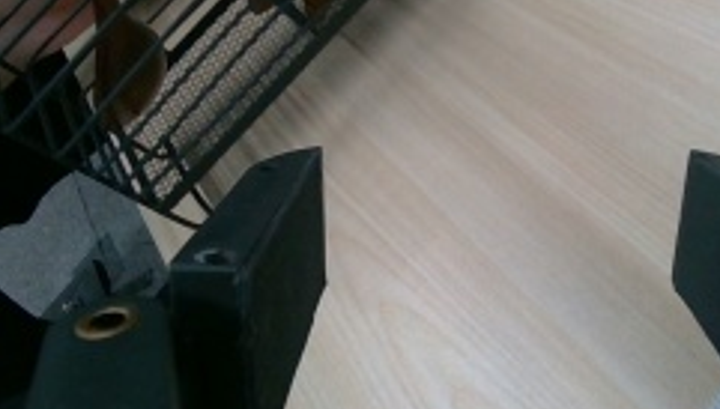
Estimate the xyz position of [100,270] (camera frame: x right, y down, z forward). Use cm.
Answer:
(-53.7, 13.3, 145.2)

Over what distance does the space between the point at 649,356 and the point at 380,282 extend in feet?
0.318

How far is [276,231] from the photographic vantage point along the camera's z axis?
0.262 ft

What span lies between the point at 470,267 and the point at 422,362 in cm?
3.5

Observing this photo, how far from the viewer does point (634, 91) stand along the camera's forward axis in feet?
0.680

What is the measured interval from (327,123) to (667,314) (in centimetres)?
16.4

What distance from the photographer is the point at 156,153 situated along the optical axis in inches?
13.02

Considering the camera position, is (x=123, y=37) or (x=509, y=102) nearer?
(x=509, y=102)

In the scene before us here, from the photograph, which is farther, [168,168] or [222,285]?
[168,168]

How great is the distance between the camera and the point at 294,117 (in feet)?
0.995

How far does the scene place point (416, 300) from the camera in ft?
0.743

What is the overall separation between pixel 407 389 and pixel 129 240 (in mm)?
1318

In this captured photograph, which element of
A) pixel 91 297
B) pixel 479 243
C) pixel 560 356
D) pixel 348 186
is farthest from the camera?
pixel 91 297

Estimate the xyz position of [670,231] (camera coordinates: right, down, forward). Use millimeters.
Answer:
(92, 8, 184)

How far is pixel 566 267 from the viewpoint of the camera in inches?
7.83

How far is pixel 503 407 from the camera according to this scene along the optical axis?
0.195 metres

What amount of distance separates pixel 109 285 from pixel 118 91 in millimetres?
1221

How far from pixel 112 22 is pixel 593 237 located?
0.181 meters

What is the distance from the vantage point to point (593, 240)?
19.7 cm

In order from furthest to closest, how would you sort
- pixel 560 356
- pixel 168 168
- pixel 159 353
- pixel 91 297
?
pixel 91 297 > pixel 168 168 > pixel 560 356 > pixel 159 353

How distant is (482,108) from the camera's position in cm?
24.2

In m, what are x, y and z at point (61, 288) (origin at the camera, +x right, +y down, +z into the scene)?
(-0.638, 0.176, 1.512)

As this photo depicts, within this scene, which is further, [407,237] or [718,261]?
[407,237]
